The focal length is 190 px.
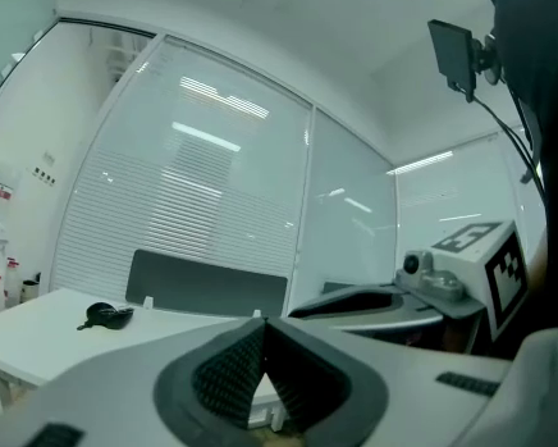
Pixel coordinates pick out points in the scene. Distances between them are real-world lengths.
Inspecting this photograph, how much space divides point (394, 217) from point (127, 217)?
7.372 feet

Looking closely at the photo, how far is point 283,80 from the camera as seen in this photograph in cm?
131.6

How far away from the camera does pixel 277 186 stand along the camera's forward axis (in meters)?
1.154

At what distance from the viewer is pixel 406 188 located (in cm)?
197.0

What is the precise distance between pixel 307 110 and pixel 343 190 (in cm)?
69.8

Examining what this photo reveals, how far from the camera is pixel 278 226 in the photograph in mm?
1120

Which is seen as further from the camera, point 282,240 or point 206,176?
point 282,240

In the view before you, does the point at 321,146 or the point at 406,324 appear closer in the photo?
the point at 406,324

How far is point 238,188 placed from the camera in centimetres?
102.1

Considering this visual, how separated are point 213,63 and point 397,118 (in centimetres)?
224.5

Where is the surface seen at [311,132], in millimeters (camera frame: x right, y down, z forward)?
(254, -690, 1385)

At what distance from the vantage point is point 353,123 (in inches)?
67.99

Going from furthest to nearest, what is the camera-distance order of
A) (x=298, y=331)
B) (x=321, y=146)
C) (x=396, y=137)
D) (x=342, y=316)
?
(x=396, y=137)
(x=321, y=146)
(x=342, y=316)
(x=298, y=331)

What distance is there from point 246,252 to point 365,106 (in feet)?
6.991

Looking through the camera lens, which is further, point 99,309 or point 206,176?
point 206,176

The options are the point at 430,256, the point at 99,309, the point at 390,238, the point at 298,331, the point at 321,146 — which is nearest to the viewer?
the point at 298,331

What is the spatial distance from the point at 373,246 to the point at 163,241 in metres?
1.580

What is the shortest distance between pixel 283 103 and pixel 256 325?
59.93 inches

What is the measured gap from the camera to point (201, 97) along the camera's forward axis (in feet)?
3.155

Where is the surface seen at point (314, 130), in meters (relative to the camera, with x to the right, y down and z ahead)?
(0.280, -0.726, 1.412)

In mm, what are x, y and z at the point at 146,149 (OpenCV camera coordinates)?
(-638, -367, 782)

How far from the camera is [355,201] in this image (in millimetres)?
1547

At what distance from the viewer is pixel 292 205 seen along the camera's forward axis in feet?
3.919
